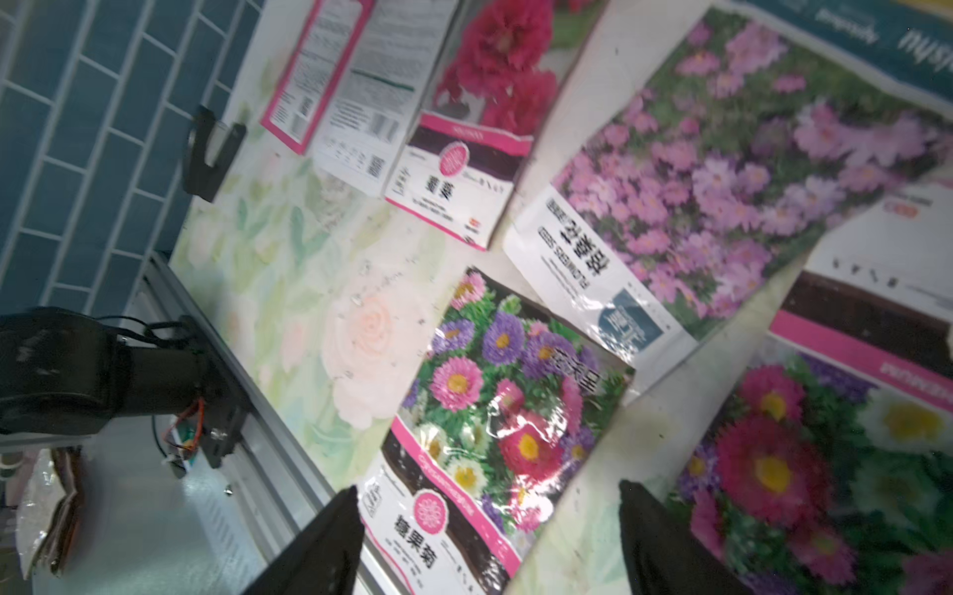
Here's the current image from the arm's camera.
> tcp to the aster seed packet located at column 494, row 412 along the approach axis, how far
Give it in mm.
Estimated 81 millimeters.
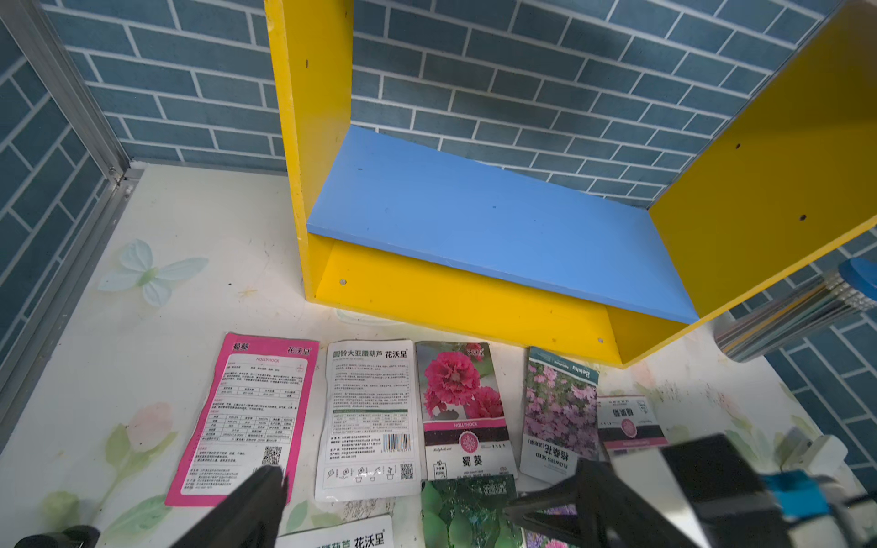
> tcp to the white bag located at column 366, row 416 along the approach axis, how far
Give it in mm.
Estimated 204 millimeters.
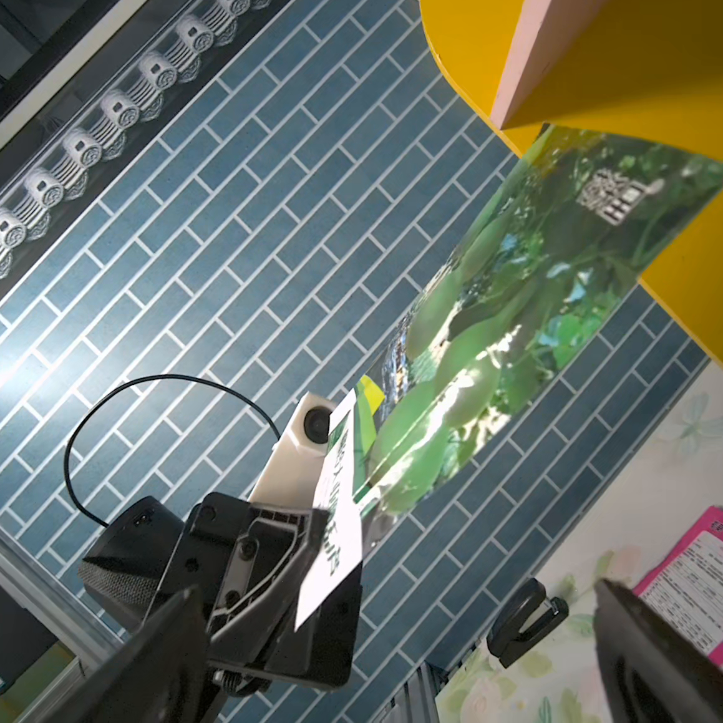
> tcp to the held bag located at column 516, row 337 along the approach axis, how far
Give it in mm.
Estimated 44 millimeters.
